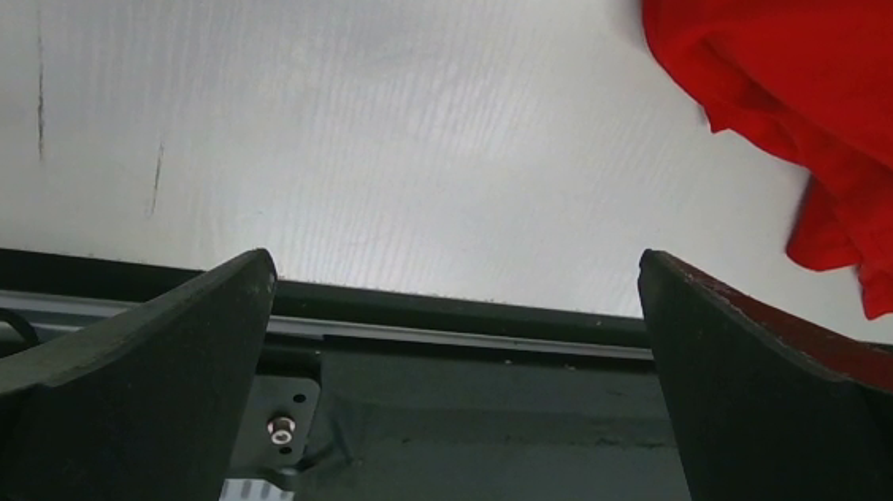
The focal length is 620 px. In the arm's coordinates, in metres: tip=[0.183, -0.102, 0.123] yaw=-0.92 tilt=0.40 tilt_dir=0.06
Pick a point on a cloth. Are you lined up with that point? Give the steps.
Cloth: at (831, 65)
Going straight down, the gripper lands at: (390, 85)
Gap right in the image ≈ 0.157 m
Gap up in the image ≈ 0.012 m
Image right, in the arm's axes = (cos(yaw), sin(yaw)) = (cos(-0.92), sin(-0.92)) = (0.606, -0.796)
Image up, in the arm's axes = (-sin(yaw), cos(yaw)) = (0.796, 0.606)
Move = gap right × image right + gap up × image up = 0.157 × (0.606, -0.796) + 0.012 × (0.796, 0.606) = (0.105, -0.118) m
New position = tip + move = (0.183, -0.102) + (0.105, -0.118) = (0.288, -0.220) m
Distance to move = √(0.105² + (-0.118)²) = 0.158 m
Lined up (within 0.02 m)? 0.158 ≥ 0.02, so no
